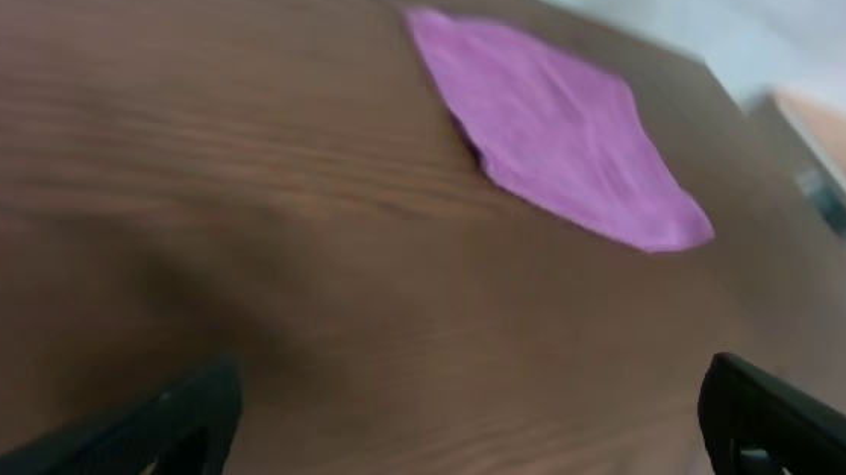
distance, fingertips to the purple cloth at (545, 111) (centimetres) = 42.3
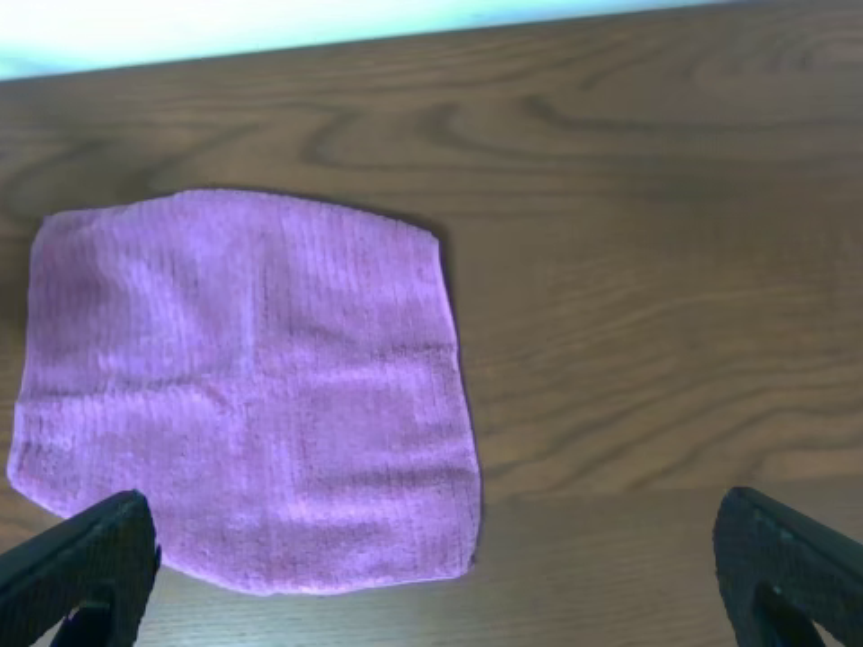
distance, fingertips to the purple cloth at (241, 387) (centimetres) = 32.3
